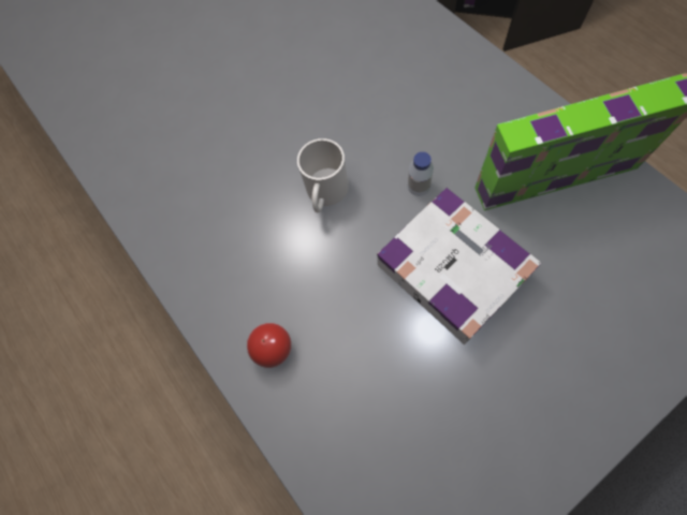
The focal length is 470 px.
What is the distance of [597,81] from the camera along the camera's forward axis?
1651 millimetres

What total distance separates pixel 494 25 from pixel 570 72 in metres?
0.344

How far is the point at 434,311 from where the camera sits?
0.764 m

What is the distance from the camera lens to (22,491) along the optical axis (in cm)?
133.4

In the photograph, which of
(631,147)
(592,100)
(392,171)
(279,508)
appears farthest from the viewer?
(279,508)

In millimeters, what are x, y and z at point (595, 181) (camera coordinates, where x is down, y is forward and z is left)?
(-139, 855, -462)

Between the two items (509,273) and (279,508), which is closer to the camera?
(509,273)

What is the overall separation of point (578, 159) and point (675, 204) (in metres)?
0.232

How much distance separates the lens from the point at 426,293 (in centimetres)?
74.6

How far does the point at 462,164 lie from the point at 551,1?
1070 millimetres

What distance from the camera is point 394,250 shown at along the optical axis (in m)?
0.777

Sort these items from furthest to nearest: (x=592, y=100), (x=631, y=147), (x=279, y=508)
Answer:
(x=279, y=508) → (x=631, y=147) → (x=592, y=100)

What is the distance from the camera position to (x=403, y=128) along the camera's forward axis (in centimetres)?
93.2

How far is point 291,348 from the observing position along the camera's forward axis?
0.796 m

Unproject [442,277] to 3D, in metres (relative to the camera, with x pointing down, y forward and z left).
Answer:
(0.032, 0.753, -0.161)

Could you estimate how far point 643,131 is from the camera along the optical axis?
722 millimetres

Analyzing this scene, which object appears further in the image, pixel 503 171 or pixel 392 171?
pixel 392 171

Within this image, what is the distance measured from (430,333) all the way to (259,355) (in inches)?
11.27

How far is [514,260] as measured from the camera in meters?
0.753

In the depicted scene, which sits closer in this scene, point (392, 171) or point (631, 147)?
point (631, 147)

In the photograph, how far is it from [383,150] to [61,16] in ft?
2.873

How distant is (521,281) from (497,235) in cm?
8.5

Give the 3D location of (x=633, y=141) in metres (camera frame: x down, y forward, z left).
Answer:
(-0.186, 0.744, -0.464)
